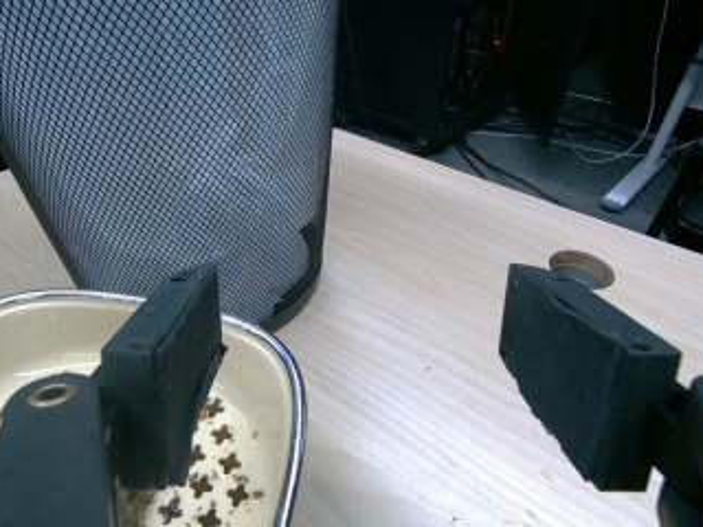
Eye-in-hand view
measured depth of pixel (662,293) - 0.385 m
measured depth of pixel (510,47) - 2.108 m
measured depth of pixel (526,69) - 1.977 m
measured depth of pixel (227,192) - 0.256 m
